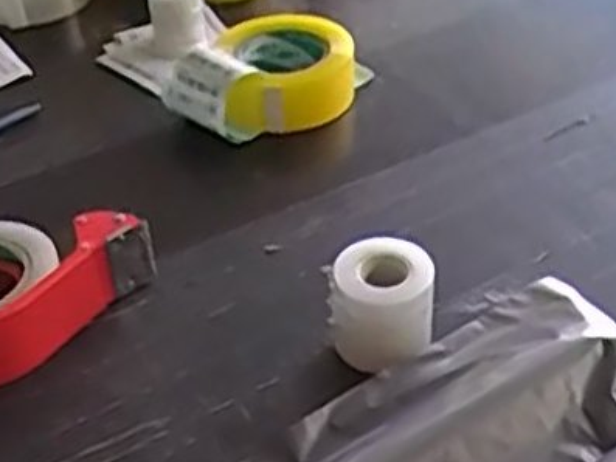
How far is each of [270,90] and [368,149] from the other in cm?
10.3

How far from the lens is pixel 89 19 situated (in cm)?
111.2

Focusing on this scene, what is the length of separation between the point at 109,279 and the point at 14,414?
11.8 centimetres

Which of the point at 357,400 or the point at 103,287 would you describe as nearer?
the point at 357,400

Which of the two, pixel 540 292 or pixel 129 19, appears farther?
pixel 129 19

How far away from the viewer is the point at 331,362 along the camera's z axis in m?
0.70

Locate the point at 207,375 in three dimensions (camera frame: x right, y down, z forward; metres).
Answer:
(-0.067, 0.096, 0.683)

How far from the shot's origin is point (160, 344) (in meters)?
0.71

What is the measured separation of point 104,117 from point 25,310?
1.012 ft

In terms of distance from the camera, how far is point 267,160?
90.5 centimetres

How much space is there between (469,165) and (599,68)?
21.8cm

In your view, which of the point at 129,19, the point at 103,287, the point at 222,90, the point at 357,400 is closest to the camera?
the point at 357,400

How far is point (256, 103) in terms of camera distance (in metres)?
0.88

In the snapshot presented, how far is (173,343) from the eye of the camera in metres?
0.71

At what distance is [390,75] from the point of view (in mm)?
961

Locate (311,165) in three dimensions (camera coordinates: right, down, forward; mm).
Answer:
(3, -57, 908)

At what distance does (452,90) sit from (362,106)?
8.2cm

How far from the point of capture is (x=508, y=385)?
23.89 inches

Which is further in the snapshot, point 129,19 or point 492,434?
point 129,19

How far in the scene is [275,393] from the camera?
0.67 m

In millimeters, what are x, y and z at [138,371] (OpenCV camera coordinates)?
(-114, 94, 694)

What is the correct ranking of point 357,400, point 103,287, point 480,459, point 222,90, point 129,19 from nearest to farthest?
point 480,459, point 357,400, point 103,287, point 222,90, point 129,19

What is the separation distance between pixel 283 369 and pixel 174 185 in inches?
10.83
